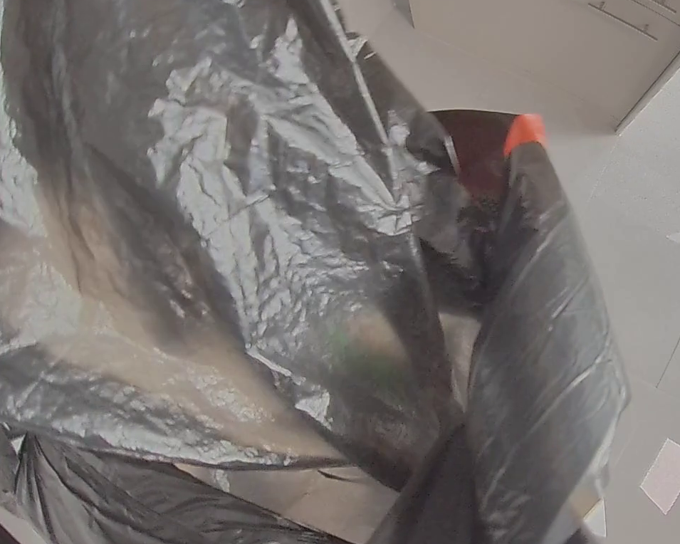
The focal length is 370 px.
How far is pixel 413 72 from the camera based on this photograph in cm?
94.0

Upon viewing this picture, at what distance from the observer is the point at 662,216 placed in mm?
689

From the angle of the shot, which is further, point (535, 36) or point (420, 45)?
point (420, 45)

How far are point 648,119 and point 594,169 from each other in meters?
0.239

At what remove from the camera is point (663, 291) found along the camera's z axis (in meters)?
0.686

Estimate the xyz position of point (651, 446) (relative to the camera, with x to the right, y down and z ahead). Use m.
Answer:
(0.750, 0.493, 0.679)

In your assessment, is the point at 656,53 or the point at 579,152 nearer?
the point at 656,53

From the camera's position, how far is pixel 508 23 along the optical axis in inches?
26.44

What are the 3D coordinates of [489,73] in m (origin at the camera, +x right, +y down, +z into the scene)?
(0.380, -0.548, 0.863)

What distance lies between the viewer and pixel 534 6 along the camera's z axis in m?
0.571

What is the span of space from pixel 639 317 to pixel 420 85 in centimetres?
86.5

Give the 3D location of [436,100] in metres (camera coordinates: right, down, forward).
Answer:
(0.241, -0.465, 0.915)

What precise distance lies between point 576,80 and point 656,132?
297 mm

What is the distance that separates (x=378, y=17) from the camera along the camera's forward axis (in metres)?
0.969

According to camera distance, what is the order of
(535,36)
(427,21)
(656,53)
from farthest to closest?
1. (427,21)
2. (535,36)
3. (656,53)

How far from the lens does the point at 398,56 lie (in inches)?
37.78

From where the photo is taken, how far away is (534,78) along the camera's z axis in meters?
0.793

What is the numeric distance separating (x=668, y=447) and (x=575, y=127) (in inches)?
36.10

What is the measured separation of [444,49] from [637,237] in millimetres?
757

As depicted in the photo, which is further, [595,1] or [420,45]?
[420,45]

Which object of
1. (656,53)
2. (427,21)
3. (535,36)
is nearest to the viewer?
(656,53)

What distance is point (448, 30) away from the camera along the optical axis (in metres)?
0.847

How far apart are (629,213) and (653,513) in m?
0.850
